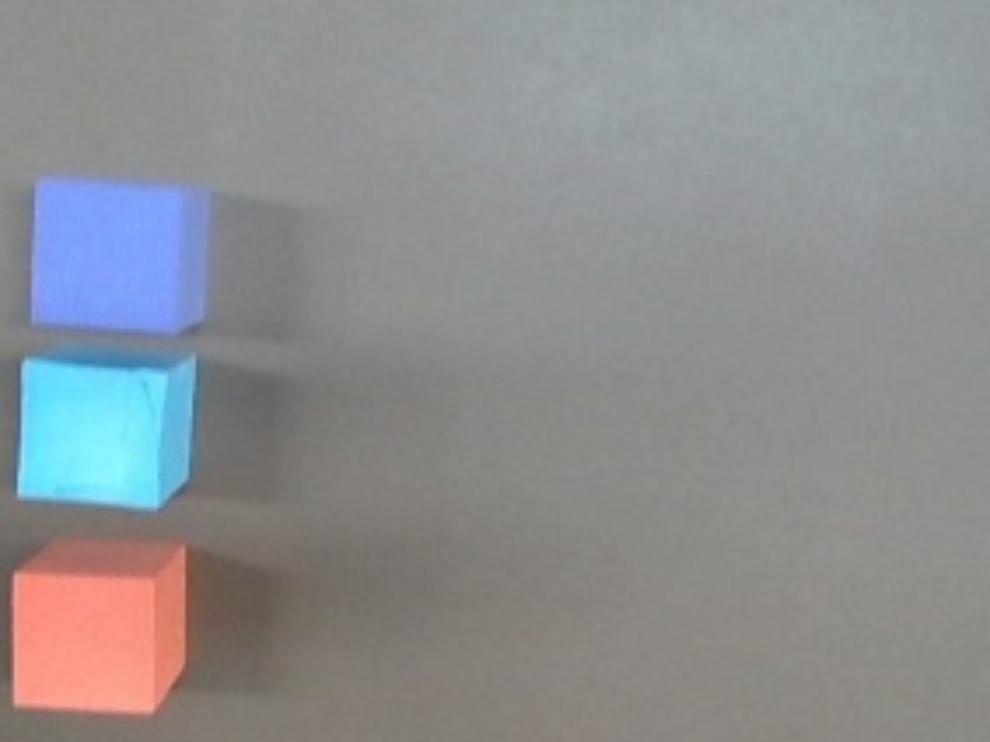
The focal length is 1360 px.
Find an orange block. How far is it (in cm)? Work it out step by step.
Location: (99, 607)
Edge pixels: (99, 540), (99, 708)
Span in pixels = 708 - 540 = 168 px
Physical span ≈ 7.6 cm
Depth = focal length · physical span / span in pixels = 1360 · 7.6 / 168 = 61.5 cm
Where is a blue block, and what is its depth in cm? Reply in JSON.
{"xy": [99, 411], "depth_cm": 56.5}
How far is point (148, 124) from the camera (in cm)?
60.4
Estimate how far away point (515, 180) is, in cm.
60.8
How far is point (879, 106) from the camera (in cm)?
60.2
